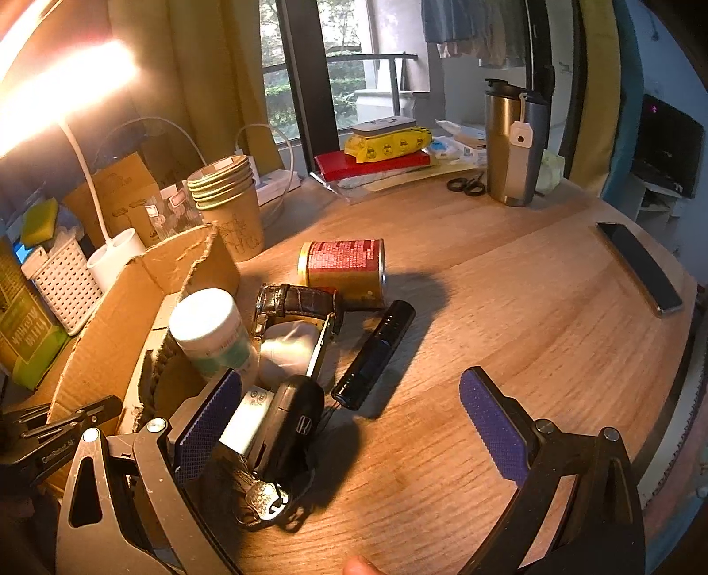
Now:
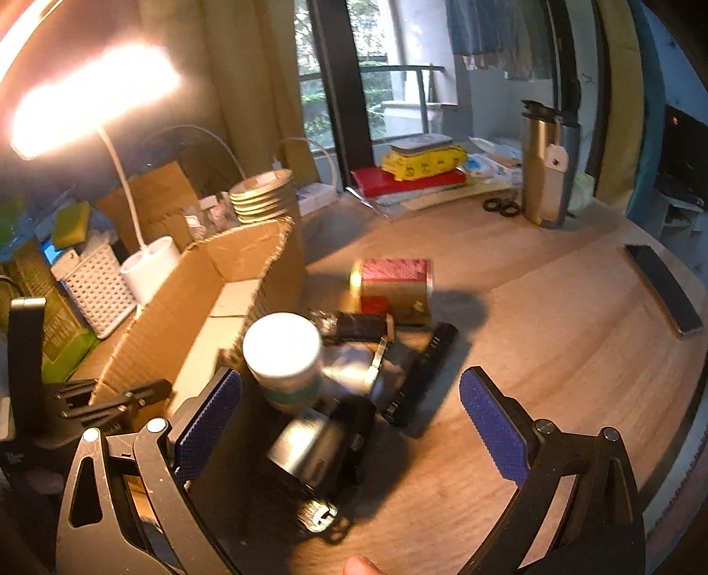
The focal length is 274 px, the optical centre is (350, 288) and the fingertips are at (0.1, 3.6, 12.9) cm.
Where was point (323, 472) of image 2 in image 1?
[267, 457]
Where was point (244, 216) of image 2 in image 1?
[201, 202]
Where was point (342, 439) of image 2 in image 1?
[287, 422]
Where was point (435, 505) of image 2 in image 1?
[394, 492]
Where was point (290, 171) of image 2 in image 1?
[246, 156]
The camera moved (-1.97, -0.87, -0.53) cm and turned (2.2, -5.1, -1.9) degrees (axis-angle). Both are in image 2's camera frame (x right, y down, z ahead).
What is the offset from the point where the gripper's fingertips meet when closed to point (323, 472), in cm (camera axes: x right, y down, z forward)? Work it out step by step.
Same point in image 1: (267, 457)
Lens distortion: too large to triangulate
Depth by eye ≈ 12.0 cm
Right of the camera ≈ -1.4 cm
Down from the camera ≈ 9.7 cm
Offset = (right, down, depth) − fingertips = (-1.4, 9.7, 12.0) − (0.1, 3.6, 12.9) = (-1.5, 6.1, -0.9) cm
Between the fingers? no
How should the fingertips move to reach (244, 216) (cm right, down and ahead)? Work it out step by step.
Same point in image 1: (201, 202)
Lens distortion: too large to triangulate
Depth by eye ≈ 26.8 cm
Right of the camera ≈ -11.2 cm
Down from the camera ≈ -7.7 cm
Offset = (right, down, depth) − fingertips = (-11.2, -7.7, 26.8) − (0.1, 3.6, 12.9) = (-11.3, -11.3, 13.9) cm
Between the fingers? no
